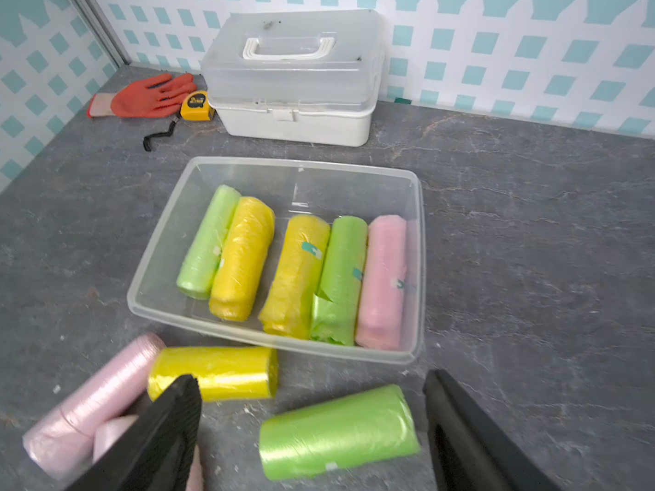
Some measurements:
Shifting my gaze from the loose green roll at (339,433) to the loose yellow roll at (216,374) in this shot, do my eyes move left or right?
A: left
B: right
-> A
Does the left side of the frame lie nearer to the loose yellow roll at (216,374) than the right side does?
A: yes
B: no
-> A
